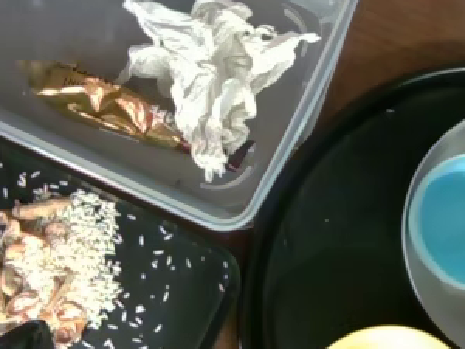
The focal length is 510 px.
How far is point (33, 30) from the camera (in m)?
0.370
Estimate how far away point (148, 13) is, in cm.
33.3
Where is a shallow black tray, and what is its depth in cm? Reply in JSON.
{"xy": [326, 279], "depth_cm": 36.1}
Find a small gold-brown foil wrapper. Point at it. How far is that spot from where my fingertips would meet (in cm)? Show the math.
Where the fingertips would meet: at (300, 345), depth ≈ 9.5 cm
Small gold-brown foil wrapper: at (98, 103), depth ≈ 33.9 cm
Ahead = object depth - fingertip depth = 33.9 - 9.5 = 24.4 cm
Right of the fingertips ≈ -13.9 cm
Down from the fingertips ≈ -7.7 cm
Straight-line distance = sqrt(ahead^2 + right^2 + down^2) = sqrt(24.4^2 + (-13.9)^2 + (-7.7)^2) = 29.1 cm
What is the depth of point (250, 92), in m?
0.338
